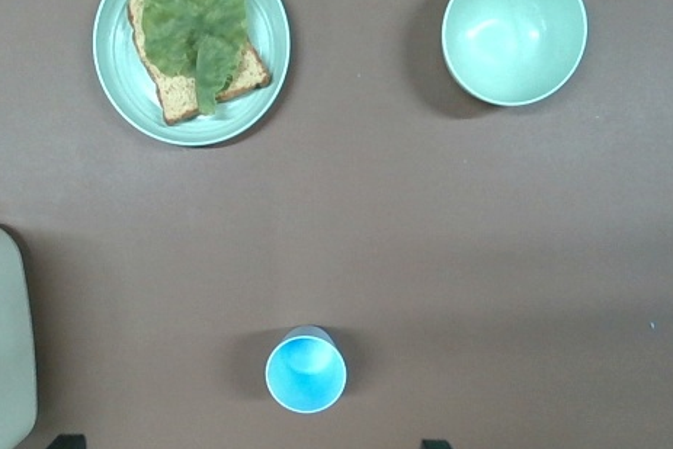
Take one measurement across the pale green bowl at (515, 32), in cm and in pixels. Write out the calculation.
Real size ~ 13.5 cm
Opposite edges: (441, 31), (587, 31)
Size in pixels = 587 - 441 = 146 px
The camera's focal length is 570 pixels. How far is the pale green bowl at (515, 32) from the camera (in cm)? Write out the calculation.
Distance = focal length * real size / size in pixels = 570 * 13.5 / 146 = 52.7 cm
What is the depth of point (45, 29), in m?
0.586
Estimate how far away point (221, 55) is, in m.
0.548
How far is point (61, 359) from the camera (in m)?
0.630
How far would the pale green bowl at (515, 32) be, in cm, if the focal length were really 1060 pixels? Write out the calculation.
Distance = focal length * real size / size in pixels = 1060 * 13.5 / 146 = 98.0 cm
